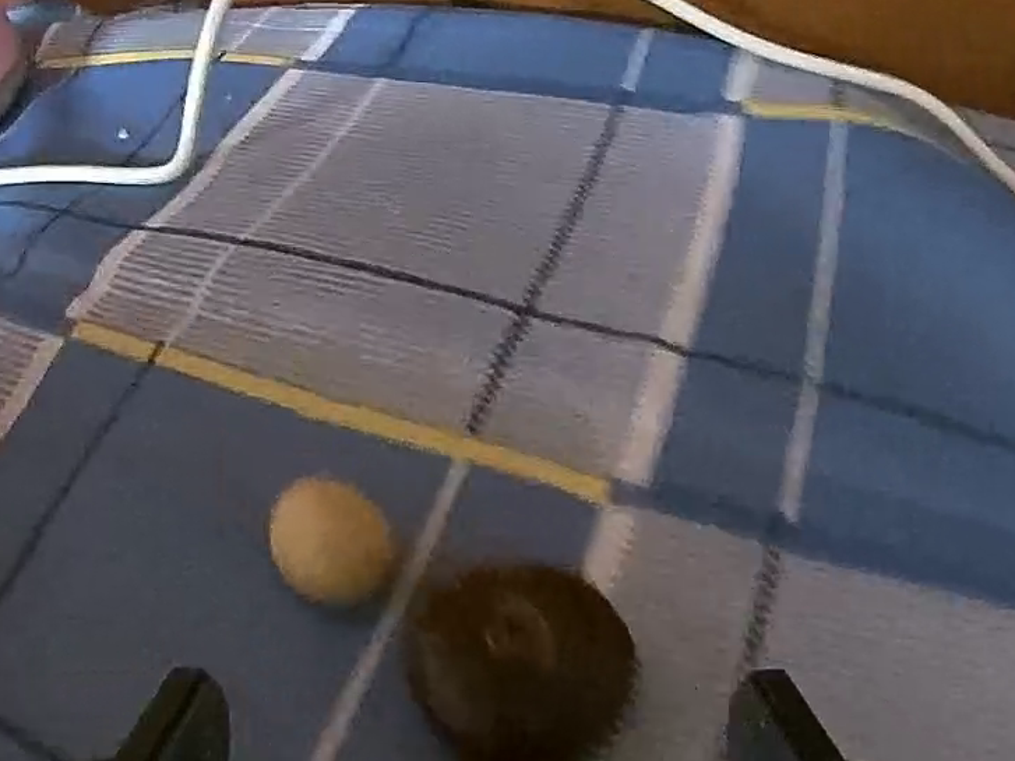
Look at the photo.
Which way along the image's horizontal axis does the cloth at (652,313) need to go to meet the tan ball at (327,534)? Pick left or right.
A: right
B: left
=> B
Is the tan ball thinner than 1.1 cm across?
A: Yes
B: No
=> B
Which vertical direction in the frame gets the cloth at (652,313) over to the tan ball?
A: down
B: up
=> A
